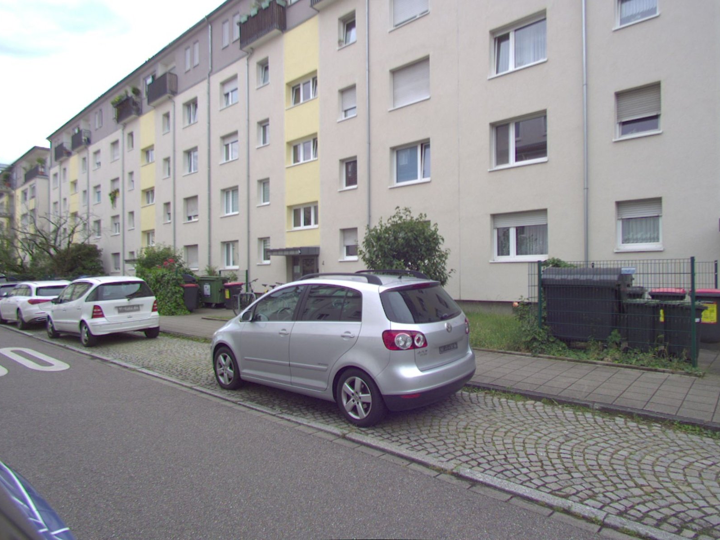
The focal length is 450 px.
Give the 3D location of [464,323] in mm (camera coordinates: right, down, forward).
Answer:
(1199, 596, 5086)

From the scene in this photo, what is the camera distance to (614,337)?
22.2ft

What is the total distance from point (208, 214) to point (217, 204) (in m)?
0.90

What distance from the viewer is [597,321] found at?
7.02 meters

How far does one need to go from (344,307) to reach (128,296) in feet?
28.6

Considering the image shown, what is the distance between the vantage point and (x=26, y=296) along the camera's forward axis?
559 inches

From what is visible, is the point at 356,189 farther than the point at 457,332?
Yes

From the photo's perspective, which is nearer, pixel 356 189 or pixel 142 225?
pixel 356 189

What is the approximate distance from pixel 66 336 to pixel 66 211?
122ft

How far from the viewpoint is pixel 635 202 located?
10901mm

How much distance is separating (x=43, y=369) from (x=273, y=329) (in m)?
5.11

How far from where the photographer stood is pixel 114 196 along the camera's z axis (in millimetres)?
34331

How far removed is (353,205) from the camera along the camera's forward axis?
17314 millimetres

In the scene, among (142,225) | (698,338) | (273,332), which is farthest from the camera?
(142,225)

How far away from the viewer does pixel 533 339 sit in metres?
7.41

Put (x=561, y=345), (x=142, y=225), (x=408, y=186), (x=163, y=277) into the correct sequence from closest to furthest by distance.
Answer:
(x=561, y=345) → (x=408, y=186) → (x=163, y=277) → (x=142, y=225)

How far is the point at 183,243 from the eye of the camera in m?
26.9

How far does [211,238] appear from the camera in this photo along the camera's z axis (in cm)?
2472

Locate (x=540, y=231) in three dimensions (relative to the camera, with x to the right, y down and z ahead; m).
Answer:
(5.29, -1.10, 12.93)

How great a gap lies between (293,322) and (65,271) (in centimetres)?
3376

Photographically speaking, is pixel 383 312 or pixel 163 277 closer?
pixel 383 312

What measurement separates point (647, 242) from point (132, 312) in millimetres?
12685

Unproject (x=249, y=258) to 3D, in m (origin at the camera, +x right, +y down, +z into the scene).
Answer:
(-5.38, -0.55, 22.21)
